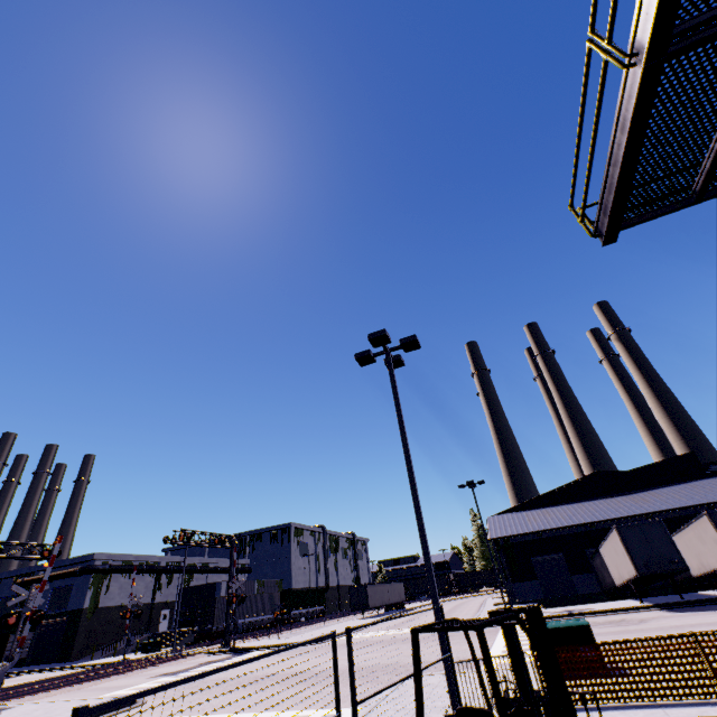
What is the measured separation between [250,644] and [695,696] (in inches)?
1339

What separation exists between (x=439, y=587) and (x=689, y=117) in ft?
295

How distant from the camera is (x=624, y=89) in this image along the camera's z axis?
4.89 metres

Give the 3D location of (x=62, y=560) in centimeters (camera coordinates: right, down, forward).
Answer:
(-3797, 2591, 4594)

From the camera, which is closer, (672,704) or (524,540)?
(672,704)

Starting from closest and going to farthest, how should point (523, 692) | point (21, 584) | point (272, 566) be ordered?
point (523, 692) < point (21, 584) < point (272, 566)

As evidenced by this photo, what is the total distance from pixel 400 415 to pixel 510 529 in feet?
96.1

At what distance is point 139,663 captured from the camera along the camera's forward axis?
2748 cm

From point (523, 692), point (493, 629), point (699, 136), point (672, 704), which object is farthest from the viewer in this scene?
point (493, 629)

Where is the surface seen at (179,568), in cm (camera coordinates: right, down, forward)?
(-2692, 3164, 5400)

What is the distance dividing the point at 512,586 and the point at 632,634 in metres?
23.0

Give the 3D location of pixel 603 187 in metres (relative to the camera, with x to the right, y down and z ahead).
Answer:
(4.19, -2.92, 6.13)

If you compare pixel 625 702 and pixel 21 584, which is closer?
pixel 625 702

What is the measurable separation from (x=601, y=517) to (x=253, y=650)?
1223 inches

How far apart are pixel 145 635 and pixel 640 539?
55.2m

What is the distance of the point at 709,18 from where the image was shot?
4.22 m

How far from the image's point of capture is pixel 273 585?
6250 cm

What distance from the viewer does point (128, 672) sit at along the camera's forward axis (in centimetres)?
2448

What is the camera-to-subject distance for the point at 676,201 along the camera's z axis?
6.56 m

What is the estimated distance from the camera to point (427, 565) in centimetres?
953

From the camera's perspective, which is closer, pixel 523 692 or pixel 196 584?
pixel 523 692

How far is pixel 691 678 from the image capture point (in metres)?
7.11

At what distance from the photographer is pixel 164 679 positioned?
20.5m
